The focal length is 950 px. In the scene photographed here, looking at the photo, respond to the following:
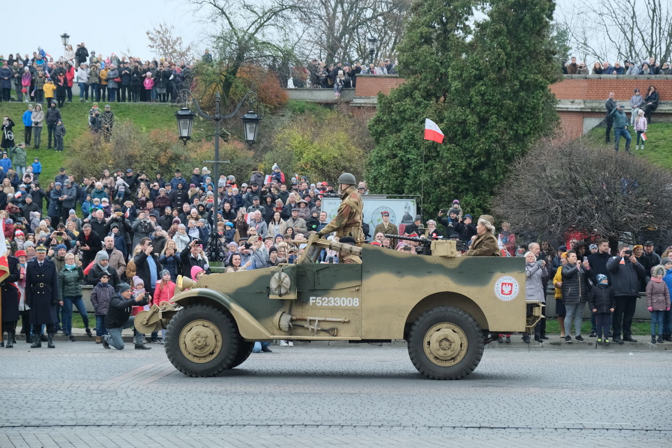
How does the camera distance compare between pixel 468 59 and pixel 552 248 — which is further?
pixel 468 59

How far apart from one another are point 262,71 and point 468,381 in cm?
3516

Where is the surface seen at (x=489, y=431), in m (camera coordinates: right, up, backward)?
(1.56, -2.12, -9.72)

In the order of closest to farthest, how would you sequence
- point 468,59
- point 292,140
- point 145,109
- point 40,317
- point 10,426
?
1. point 10,426
2. point 40,317
3. point 468,59
4. point 292,140
5. point 145,109

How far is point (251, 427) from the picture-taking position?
9852 mm

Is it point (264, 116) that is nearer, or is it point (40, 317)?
point (40, 317)

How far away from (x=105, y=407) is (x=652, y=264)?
1392 centimetres

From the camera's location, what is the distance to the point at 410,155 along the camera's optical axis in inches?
1235

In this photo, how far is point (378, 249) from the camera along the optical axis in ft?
43.4

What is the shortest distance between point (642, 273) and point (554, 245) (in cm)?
511

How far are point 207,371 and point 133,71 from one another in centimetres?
3474

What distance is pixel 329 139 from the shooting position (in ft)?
132

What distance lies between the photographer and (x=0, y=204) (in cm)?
2809

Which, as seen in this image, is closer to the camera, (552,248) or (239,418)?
(239,418)

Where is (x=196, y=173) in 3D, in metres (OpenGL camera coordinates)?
(-4.46, 1.62, -30.47)

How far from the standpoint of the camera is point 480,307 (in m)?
13.1

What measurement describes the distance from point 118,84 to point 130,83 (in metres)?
0.60

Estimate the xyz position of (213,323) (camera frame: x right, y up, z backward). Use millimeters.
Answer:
(-1721, -1389, -13336)

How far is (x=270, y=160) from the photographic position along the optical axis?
39.1 m

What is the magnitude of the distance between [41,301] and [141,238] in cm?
394

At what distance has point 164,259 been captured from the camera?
64.0ft

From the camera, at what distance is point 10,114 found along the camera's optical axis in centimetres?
4525

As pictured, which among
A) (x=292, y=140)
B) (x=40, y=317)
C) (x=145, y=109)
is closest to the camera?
(x=40, y=317)
